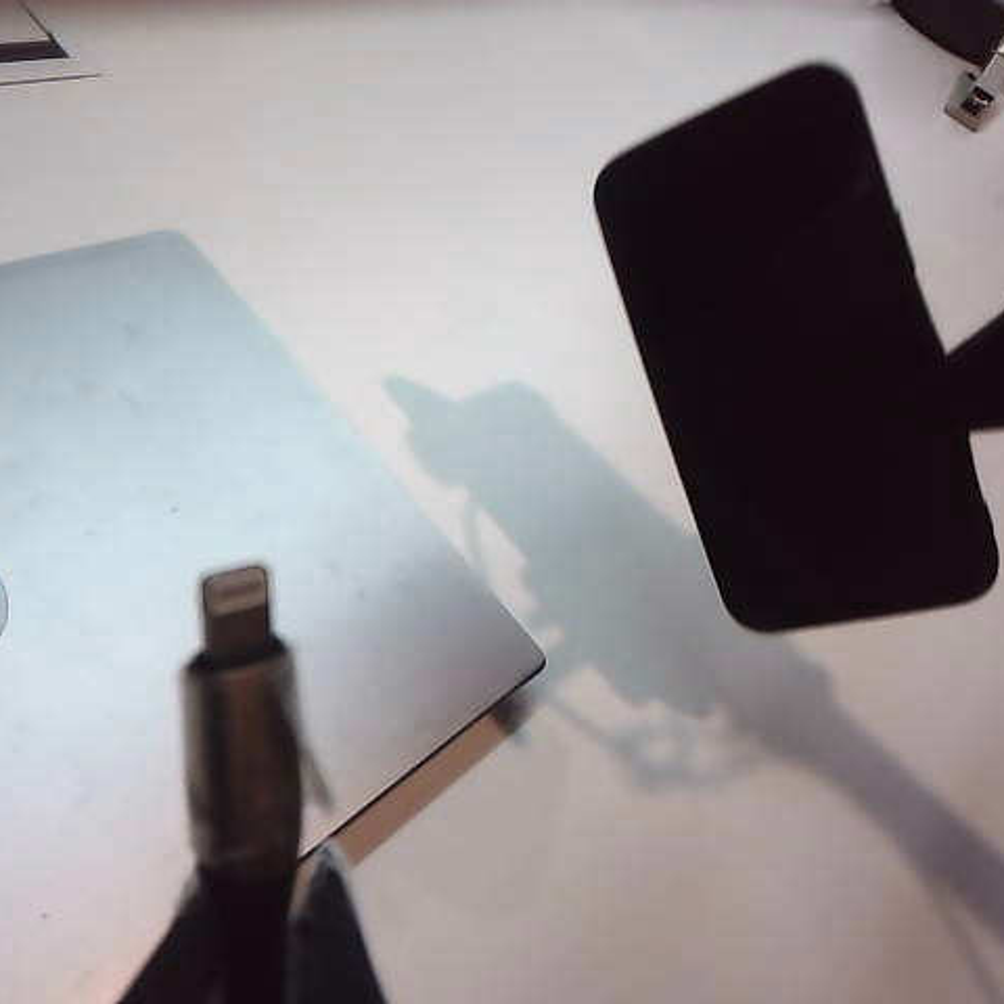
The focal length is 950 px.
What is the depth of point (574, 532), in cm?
39.7
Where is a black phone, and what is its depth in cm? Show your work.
Pixel: (791, 350)
Opposite edges: (711, 110), (879, 614)
Span in the image = √((879 − 711)² + (614 − 110)²) = 531 px
Real span ≈ 15.7 cm
Depth = focal length × real span ÷ span in the image = 950 × 15.7 ÷ 531 = 28.1 cm
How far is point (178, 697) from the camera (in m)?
0.270
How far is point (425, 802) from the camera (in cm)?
30.0
